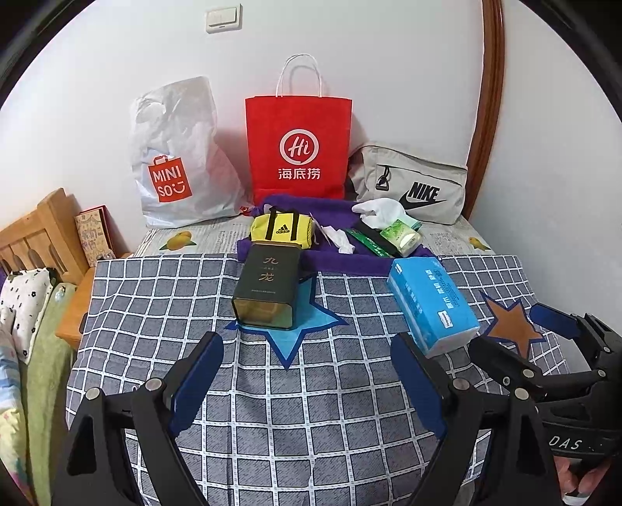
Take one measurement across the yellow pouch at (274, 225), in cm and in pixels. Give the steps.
Physical size ≈ 11.1 cm
Edge pixels: (252, 222), (312, 232)
Size in the image = √((312 − 252)² + (232 − 222)²) = 61 px
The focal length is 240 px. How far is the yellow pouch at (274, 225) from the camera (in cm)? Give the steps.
Distance = focal length × physical size / size in the image = 240 × 11.1 / 61 = 43.7 cm
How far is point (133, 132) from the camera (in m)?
0.315
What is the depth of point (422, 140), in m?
0.598
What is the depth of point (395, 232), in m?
0.455
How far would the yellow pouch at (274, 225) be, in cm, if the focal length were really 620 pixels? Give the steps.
Distance = focal length × physical size / size in the image = 620 × 11.1 / 61 = 112.8 cm
